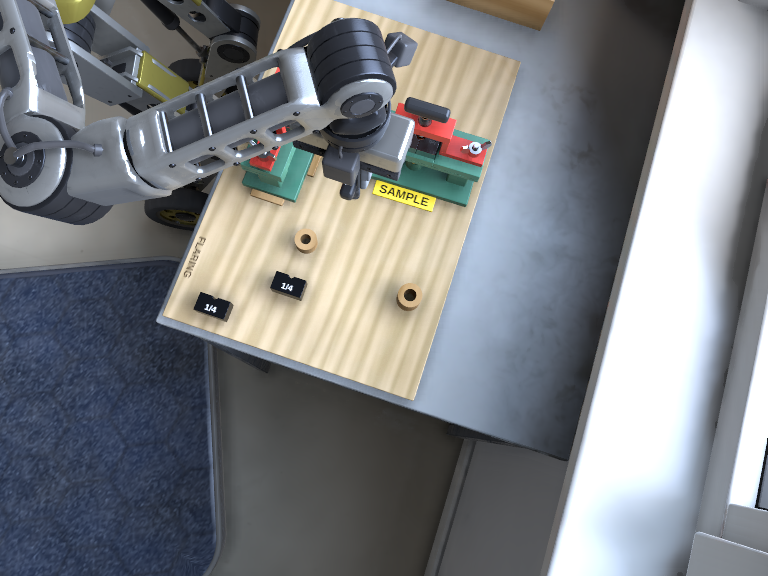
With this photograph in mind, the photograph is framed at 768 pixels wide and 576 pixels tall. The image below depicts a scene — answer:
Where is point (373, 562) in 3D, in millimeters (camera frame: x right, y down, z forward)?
(-27, 703, 1578)

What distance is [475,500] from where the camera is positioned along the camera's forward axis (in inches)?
53.64

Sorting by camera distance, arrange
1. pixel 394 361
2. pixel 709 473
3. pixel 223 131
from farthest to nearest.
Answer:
pixel 394 361 → pixel 709 473 → pixel 223 131

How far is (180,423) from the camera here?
148.2 centimetres

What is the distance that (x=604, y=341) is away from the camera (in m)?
0.735

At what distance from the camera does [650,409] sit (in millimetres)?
713

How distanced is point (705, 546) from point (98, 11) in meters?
1.127

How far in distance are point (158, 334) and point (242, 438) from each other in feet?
1.155

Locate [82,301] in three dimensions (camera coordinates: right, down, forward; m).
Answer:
(-0.750, 0.034, 1.532)

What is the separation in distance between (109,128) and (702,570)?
693 mm

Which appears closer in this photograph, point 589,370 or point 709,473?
point 709,473

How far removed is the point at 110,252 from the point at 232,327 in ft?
3.439

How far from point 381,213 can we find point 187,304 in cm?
29.7

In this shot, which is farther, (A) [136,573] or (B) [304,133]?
(A) [136,573]

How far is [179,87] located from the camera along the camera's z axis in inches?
45.65

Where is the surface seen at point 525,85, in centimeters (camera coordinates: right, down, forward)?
(21.8, -31.2, 94.9)

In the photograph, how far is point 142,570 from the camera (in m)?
1.410

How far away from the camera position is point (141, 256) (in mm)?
1715

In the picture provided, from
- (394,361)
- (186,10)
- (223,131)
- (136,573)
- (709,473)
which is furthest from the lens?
(136,573)

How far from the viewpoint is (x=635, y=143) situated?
3.078ft

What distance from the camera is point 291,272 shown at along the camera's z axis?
0.856 metres

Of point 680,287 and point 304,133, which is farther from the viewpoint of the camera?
point 680,287

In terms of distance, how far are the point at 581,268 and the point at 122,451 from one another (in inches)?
45.24
